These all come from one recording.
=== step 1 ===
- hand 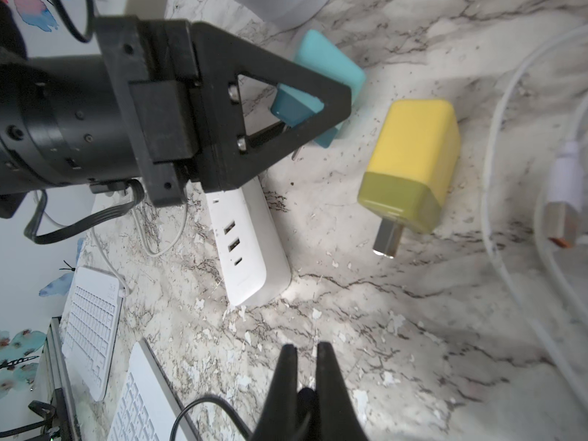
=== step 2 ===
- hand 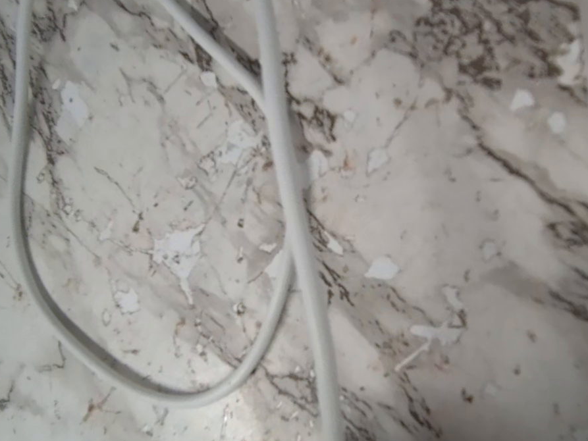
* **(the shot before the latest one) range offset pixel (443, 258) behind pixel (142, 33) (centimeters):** 2.9
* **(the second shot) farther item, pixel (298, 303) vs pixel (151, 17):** pixel (151, 17)
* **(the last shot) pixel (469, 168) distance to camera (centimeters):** 10.2
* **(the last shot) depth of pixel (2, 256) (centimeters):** 15.4
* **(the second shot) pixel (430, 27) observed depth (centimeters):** 10.9
